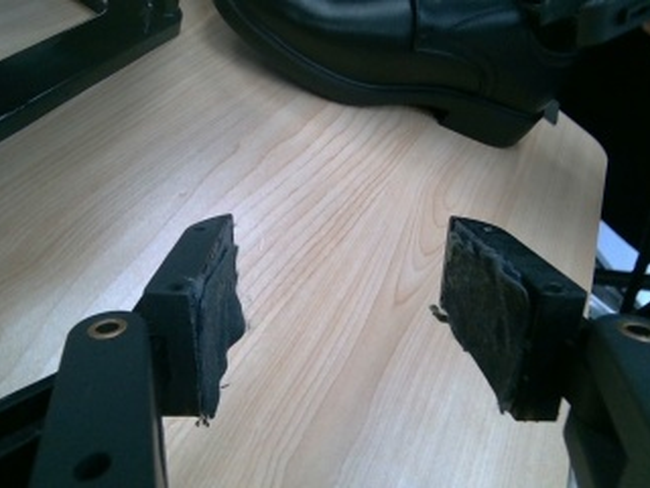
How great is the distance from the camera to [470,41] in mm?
304

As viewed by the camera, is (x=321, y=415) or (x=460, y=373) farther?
(x=460, y=373)

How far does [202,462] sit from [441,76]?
28.6 centimetres

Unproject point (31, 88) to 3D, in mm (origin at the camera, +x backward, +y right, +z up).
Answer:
(-204, -142, 75)

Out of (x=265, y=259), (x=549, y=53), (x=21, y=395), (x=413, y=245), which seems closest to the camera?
(x=21, y=395)

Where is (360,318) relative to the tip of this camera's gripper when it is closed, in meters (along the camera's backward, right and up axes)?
(-0.124, 0.016, -0.037)

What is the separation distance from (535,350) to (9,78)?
24.5cm

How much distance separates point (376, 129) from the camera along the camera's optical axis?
0.324 meters

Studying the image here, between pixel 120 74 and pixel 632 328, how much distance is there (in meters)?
0.265

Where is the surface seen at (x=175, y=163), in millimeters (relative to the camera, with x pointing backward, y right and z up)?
(-232, -80, 43)

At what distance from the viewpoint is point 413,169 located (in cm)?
31.9

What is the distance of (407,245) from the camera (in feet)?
0.914

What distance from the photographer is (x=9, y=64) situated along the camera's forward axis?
0.205 meters

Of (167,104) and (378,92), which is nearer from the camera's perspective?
(167,104)

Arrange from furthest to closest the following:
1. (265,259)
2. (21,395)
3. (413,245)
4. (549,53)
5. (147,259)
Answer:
(549,53) → (413,245) → (265,259) → (147,259) → (21,395)

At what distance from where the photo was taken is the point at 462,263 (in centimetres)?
9.9

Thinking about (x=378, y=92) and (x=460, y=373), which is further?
(x=378, y=92)

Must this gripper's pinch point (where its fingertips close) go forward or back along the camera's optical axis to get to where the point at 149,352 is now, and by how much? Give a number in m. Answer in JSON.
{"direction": "back", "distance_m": 0.048}

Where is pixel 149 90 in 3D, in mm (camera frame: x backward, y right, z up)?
(-249, -102, 89)

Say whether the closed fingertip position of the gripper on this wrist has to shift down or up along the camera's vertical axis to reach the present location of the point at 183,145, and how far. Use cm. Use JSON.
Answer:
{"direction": "up", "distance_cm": 5.7}

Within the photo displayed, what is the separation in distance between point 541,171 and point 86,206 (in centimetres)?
36.4

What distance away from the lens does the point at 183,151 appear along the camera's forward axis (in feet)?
0.783

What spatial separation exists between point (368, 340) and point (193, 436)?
9.9 cm

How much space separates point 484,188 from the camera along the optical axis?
1.136 ft

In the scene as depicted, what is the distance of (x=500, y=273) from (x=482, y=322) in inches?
0.50

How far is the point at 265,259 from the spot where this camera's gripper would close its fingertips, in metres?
0.120

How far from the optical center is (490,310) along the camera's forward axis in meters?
0.088
